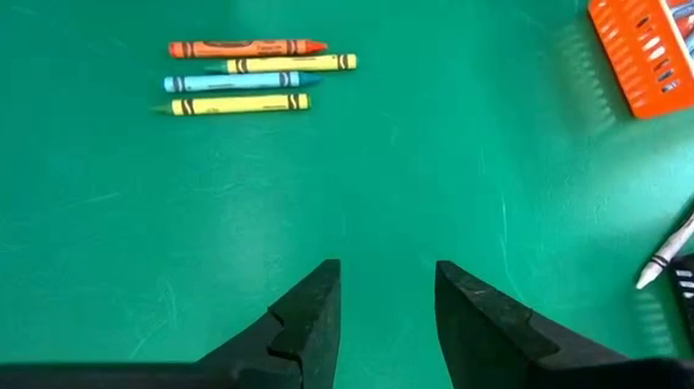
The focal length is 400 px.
Operator: Which is nearer the left edge of the frame, the yellow-green crayon near (294,102) or the blue crayon near (181,84)?
a) the blue crayon
b) the yellow-green crayon
Robot: a
Operator: If the blue crayon near (181,84) started tipping sideways toward the yellow-green crayon near (294,102), which side of the blue crayon near (181,84), right or left as the camera sees it, would need a brace?
a) left
b) right
Robot: b
Operator: Which side of centre, right or left, is the only one the part of the orange tray near (640,29) is present in?
a) left
b) right
Robot: b
